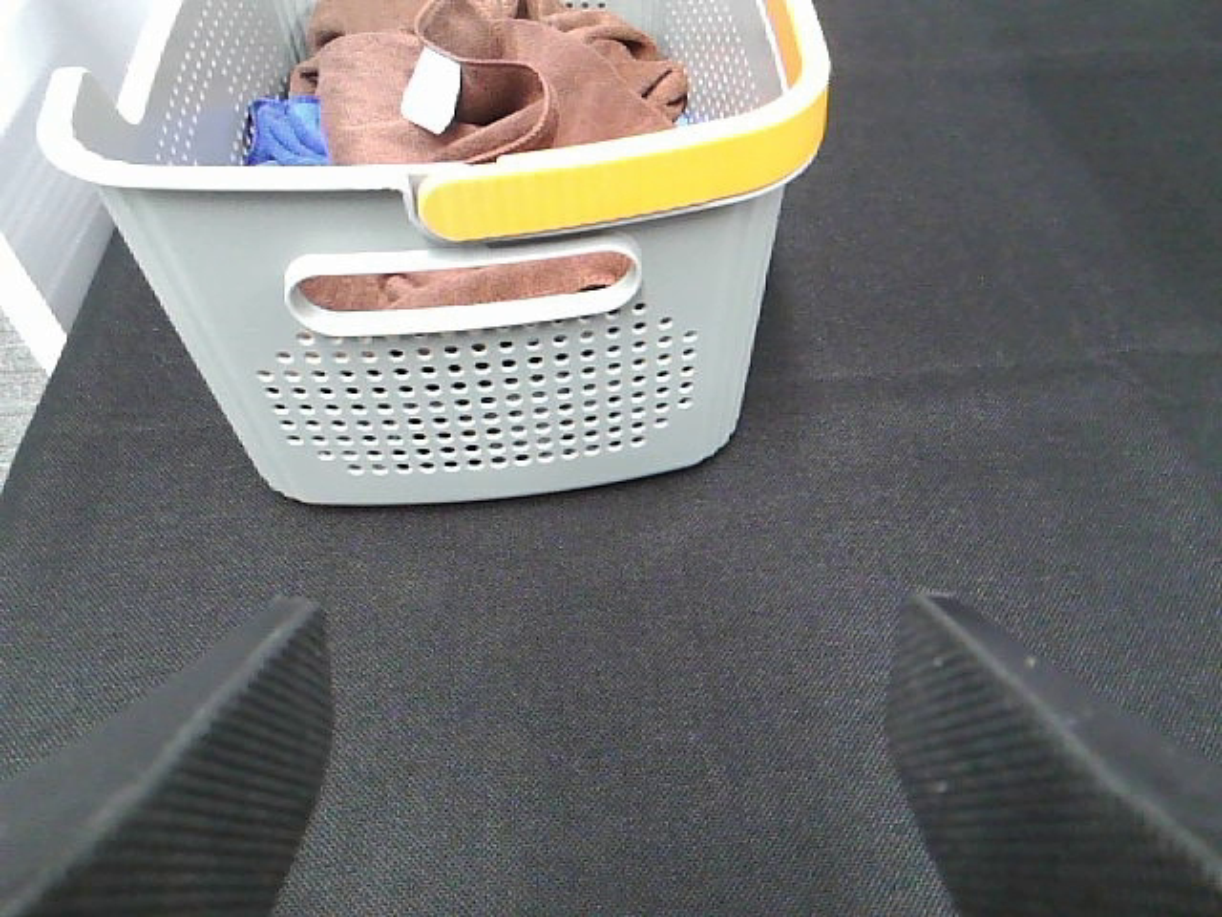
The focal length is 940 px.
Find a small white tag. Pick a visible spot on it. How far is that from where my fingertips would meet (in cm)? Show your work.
Where the fingertips would meet: at (607, 664), depth ~ 12.1 cm
Small white tag: at (430, 88), depth ~ 45.0 cm
Forward = object depth - fingertip depth = 45.0 - 12.1 = 32.9 cm
Right of the fingertips ~ -8.4 cm
Down from the fingertips ~ -18.7 cm
Distance = sqrt(forward**2 + right**2 + down**2) = sqrt(32.9**2 + (-8.4)**2 + (-18.7)**2) = 38.8 cm
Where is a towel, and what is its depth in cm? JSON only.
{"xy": [516, 96], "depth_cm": 44.8}
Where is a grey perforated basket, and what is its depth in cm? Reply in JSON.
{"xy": [478, 383], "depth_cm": 36.2}
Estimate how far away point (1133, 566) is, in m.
0.402
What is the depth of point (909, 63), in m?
0.668
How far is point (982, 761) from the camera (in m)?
0.096
